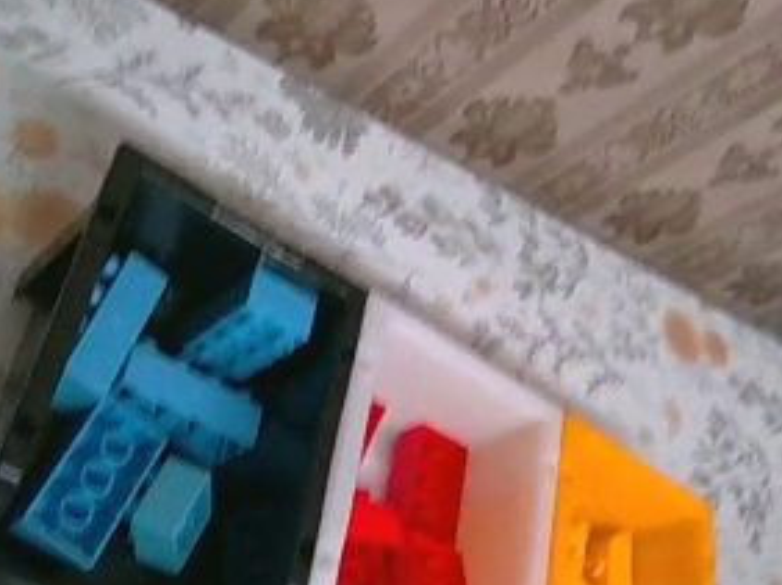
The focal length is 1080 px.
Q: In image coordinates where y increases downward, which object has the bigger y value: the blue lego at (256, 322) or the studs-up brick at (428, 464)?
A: the studs-up brick
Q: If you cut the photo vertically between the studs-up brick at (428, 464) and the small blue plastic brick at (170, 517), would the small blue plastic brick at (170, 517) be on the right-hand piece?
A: no
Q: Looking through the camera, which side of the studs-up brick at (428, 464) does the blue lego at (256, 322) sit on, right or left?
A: left
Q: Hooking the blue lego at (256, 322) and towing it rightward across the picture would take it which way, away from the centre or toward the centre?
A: toward the centre
